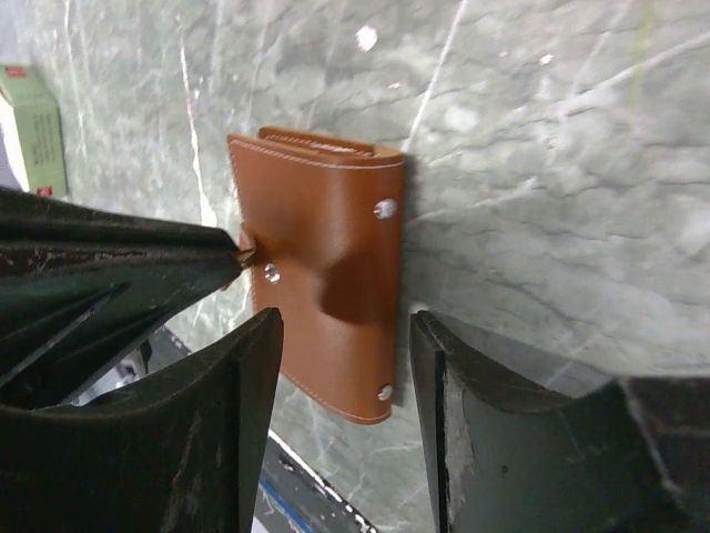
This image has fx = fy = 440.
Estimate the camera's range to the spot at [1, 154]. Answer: Around 22.7 inches
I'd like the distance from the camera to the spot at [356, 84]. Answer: Around 5.4 inches
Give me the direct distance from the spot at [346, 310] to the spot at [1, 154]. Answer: Around 26.1 inches
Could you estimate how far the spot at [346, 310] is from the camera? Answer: Around 5.9 inches
